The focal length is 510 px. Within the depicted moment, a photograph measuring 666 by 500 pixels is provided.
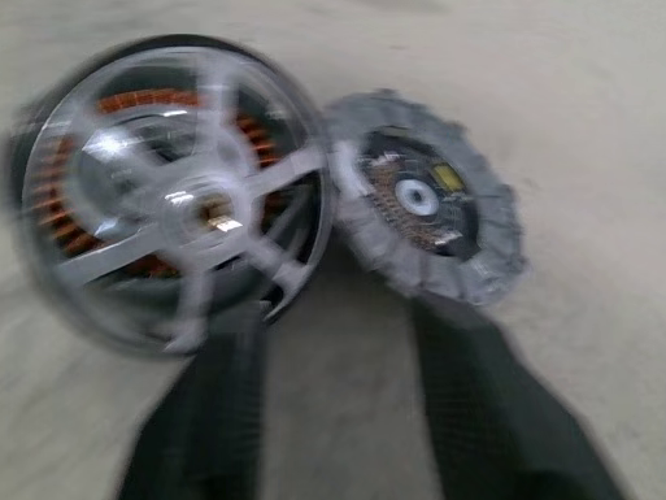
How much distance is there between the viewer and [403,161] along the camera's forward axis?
19.5 centimetres

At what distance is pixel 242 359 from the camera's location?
76 millimetres

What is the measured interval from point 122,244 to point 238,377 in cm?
7.0

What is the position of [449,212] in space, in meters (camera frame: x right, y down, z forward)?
(0.042, -0.013, 0.190)

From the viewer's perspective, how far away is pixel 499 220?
0.199 meters

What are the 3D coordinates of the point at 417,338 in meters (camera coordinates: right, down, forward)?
(0.016, 0.017, 0.097)

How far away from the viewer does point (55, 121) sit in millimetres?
123

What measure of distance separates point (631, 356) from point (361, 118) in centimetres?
13.2

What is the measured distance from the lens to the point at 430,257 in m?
0.174

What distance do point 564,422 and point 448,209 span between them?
0.425 feet

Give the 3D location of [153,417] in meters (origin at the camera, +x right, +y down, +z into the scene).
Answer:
(-0.024, 0.023, 0.067)

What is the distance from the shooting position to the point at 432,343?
8.9 centimetres

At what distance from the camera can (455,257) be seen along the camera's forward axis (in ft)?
0.592

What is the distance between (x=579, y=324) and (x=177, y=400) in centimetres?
16.8

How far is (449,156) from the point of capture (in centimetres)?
20.8

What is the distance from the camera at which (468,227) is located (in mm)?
190

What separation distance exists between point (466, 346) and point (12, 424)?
0.125 m

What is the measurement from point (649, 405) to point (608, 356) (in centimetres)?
2.0
